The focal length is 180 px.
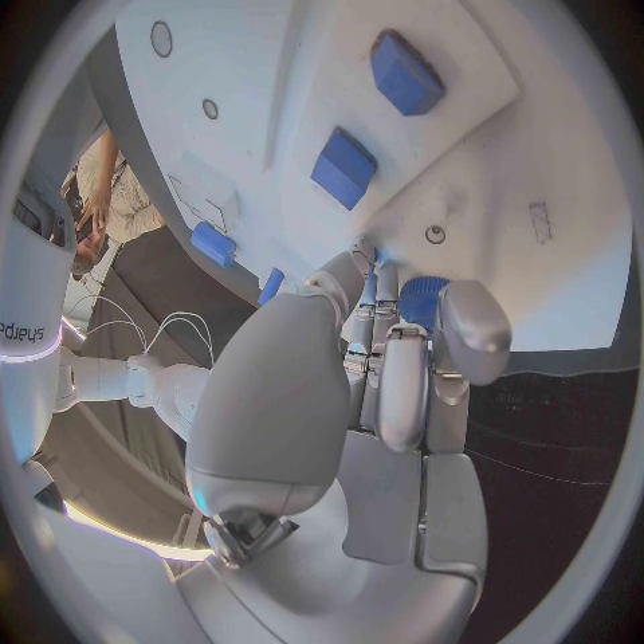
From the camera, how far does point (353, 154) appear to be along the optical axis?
0.06 metres

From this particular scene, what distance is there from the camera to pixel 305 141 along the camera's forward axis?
7.2 centimetres

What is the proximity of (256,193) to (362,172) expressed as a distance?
0.334 ft

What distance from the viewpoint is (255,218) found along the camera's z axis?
0.16 metres

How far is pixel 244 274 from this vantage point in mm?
363

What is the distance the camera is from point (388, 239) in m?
0.11

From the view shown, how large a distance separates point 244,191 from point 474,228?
16.4cm

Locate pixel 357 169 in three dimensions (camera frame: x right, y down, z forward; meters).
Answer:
(0.013, -0.049, 0.061)

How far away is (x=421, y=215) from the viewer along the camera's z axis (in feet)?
0.26

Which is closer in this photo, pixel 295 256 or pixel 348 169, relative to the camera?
pixel 348 169

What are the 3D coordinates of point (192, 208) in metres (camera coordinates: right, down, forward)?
(-0.154, -0.108, 0.162)

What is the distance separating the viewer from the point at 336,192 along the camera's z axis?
67mm

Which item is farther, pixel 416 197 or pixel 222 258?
pixel 222 258

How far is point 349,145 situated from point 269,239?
137 mm

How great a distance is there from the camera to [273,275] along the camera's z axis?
20.5 cm

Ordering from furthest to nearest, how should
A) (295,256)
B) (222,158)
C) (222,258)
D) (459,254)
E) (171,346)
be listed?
(171,346)
(222,258)
(295,256)
(222,158)
(459,254)

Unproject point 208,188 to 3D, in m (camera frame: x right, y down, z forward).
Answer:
(-0.103, -0.096, 0.124)

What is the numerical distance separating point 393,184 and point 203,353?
128.4cm

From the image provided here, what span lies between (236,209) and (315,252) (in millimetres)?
91

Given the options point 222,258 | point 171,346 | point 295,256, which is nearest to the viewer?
point 295,256

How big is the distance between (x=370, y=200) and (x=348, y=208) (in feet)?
0.07

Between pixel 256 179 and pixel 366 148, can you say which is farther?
pixel 256 179

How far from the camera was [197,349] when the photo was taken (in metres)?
1.03
